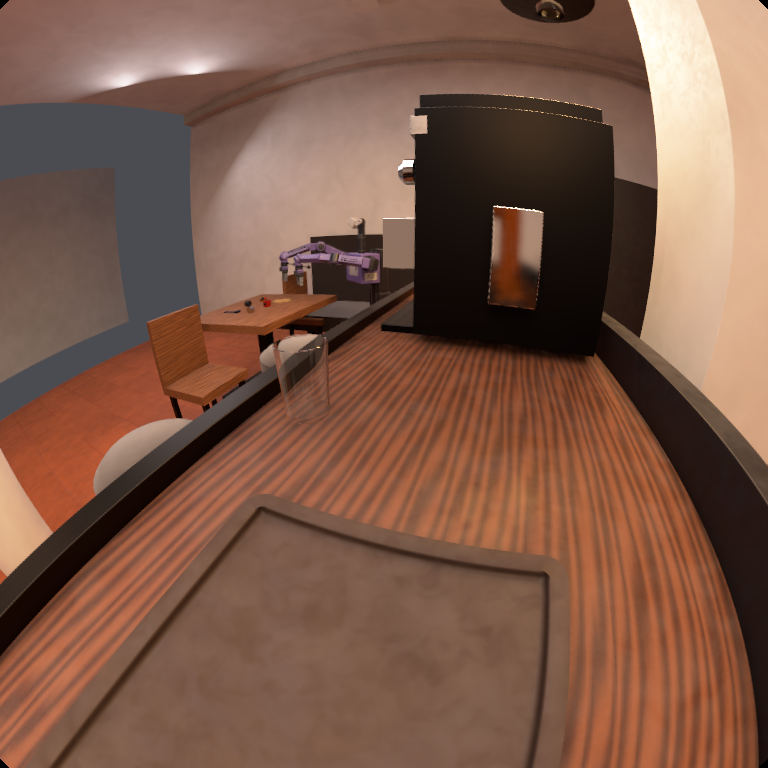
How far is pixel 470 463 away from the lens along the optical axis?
36.7cm

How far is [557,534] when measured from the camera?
259mm

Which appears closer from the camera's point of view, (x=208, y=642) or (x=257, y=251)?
(x=208, y=642)

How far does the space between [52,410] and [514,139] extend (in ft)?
15.282

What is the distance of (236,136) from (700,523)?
5.811 meters

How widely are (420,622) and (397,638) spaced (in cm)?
2.1

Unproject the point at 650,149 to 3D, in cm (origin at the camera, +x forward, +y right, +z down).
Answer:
(213.3, 312.1, -274.7)

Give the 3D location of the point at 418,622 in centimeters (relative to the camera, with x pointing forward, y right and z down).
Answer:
(19.0, 2.5, 17.3)

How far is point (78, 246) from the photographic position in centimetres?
440.8

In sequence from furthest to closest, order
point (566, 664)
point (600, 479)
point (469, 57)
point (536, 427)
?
point (469, 57), point (536, 427), point (600, 479), point (566, 664)

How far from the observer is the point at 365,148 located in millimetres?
3265

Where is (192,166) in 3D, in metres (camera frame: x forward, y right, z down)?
(3.974, -3.277, -3.722)

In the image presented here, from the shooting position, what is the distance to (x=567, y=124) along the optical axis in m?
0.443

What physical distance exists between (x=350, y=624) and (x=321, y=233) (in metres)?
4.398

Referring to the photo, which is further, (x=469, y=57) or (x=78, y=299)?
(x=78, y=299)

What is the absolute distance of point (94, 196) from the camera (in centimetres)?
435.8

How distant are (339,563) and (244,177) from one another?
17.287 ft

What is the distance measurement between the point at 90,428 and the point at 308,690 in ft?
11.107

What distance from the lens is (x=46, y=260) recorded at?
371.8 cm

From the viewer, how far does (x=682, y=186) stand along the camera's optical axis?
403 millimetres

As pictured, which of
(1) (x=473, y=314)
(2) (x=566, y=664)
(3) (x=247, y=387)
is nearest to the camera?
(2) (x=566, y=664)

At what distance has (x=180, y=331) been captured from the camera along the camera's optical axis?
73.53 inches
